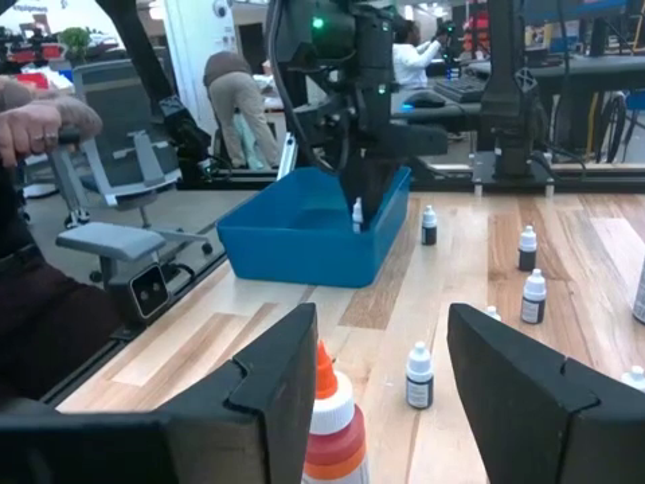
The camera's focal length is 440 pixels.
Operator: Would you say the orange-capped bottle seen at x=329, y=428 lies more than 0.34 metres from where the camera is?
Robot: No
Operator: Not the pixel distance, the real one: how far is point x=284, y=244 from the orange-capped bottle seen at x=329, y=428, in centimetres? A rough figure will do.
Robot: 29 centimetres
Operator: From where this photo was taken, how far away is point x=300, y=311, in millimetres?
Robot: 101 millimetres
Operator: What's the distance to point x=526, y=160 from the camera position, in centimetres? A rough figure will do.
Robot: 67 centimetres
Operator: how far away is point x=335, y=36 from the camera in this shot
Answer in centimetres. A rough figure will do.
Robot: 39 centimetres
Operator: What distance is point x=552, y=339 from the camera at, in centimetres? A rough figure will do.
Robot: 36 centimetres
